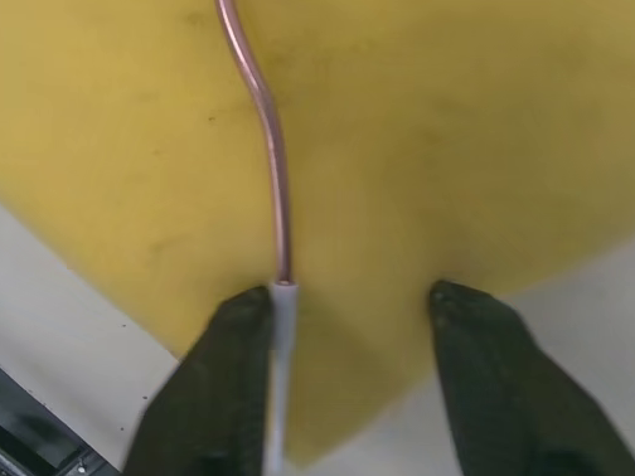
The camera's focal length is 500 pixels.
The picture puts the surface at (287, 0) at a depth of 0.08 m.
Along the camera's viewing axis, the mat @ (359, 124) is 0.09 m out.
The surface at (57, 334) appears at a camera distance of 0.11 m.
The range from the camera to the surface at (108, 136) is 0.09 m.
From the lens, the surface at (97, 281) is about 0.10 m away.
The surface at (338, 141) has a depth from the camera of 0.09 m.
